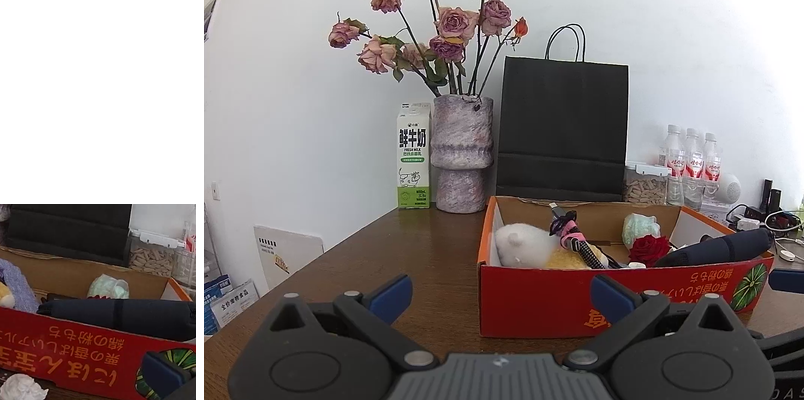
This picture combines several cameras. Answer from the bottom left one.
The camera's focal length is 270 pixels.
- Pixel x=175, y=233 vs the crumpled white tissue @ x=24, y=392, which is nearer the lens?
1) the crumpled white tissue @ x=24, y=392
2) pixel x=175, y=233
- 1
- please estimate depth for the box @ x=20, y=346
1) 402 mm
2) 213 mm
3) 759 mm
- 2
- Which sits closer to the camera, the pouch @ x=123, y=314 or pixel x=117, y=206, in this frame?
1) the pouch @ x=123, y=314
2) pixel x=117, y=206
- 1
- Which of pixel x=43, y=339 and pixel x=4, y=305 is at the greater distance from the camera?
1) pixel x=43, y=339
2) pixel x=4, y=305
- 2
